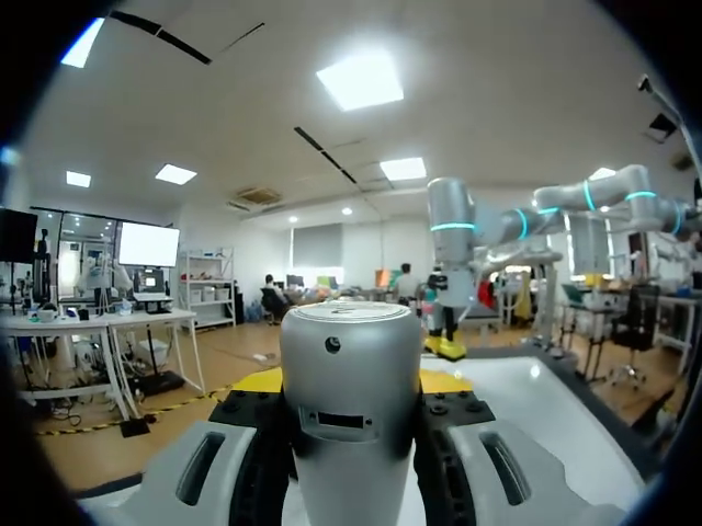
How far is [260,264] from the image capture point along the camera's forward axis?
541.5 cm

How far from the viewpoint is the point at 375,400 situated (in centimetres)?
6.6

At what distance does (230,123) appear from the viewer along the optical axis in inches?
72.09

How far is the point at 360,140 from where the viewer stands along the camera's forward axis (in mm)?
2477

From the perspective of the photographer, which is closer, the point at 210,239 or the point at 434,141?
the point at 434,141

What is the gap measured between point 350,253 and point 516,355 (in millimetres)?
4905

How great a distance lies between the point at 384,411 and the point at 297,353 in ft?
0.114

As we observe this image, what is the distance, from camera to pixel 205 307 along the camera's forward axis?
403.3 cm

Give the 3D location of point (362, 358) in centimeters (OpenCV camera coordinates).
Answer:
(0.2, 2.6, 6.6)

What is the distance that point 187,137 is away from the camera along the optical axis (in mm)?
1828

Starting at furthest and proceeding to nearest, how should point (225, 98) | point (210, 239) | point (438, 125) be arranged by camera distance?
point (210, 239)
point (438, 125)
point (225, 98)

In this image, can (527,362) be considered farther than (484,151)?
No

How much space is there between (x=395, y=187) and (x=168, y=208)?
491.3 cm

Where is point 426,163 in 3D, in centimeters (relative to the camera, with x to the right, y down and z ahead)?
(100.6, -155.7, 300.1)

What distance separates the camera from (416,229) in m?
5.052

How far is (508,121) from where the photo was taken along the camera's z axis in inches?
66.96

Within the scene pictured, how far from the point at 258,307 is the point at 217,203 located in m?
2.634

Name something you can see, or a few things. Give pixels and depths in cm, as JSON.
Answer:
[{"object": "probe", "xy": [351, 396], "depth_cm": 6.5}]
